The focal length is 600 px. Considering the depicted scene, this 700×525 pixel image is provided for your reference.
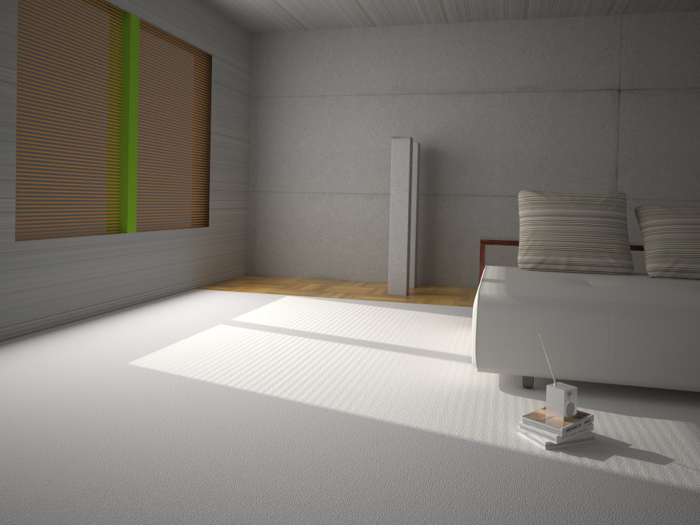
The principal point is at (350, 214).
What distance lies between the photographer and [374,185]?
7.46 meters

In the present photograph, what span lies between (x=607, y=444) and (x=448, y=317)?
9.01ft

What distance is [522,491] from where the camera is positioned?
82.9 inches

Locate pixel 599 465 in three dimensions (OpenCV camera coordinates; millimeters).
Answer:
(965, 972, 2333)

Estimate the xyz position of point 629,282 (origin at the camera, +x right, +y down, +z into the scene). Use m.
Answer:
(1.79, 0.44, 3.86)

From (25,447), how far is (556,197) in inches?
148

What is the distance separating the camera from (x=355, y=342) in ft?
14.0

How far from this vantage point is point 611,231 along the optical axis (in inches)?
172

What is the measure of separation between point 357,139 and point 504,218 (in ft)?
6.64

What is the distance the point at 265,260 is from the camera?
7835 millimetres

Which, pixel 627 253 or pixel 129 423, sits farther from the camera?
pixel 627 253

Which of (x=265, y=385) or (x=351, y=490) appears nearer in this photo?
(x=351, y=490)

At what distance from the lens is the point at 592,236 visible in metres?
4.35

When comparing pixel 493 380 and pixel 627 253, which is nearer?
pixel 493 380

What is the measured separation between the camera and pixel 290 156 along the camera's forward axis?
773 cm

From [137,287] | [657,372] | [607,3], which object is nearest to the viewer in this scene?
[657,372]

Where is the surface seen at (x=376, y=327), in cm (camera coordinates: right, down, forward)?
(21, 90, 478)

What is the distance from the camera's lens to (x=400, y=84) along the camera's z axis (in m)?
7.36

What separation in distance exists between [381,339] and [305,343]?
1.84ft

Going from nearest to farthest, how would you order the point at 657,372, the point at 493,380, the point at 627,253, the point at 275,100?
the point at 657,372 < the point at 493,380 < the point at 627,253 < the point at 275,100

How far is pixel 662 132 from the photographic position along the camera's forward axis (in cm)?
665

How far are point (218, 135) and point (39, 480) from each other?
5247 mm

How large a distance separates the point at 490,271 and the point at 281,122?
424 cm
